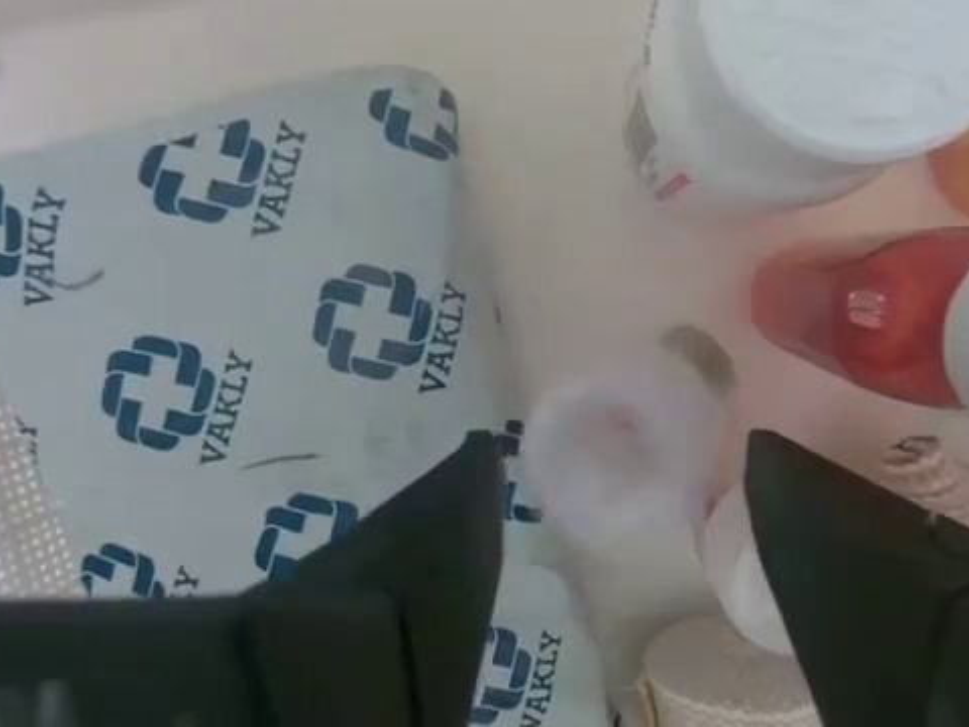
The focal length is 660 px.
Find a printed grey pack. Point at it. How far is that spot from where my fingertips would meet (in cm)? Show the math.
Where the fingertips would meet: pixel (619, 474), depth ~ 10.9 cm
Printed grey pack: pixel (214, 346), depth ~ 14.0 cm
Ahead = object depth - fingertip depth = 14.0 - 10.9 = 3.1 cm
Right of the fingertips ~ -8.3 cm
Down from the fingertips ~ -2.2 cm
Total distance = sqrt(ahead**2 + right**2 + down**2) = sqrt(3.1**2 + (-8.3)**2 + (-2.2)**2) = 9.1 cm
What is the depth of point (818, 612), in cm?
8.5
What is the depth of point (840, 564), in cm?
8.0
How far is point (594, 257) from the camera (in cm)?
17.1
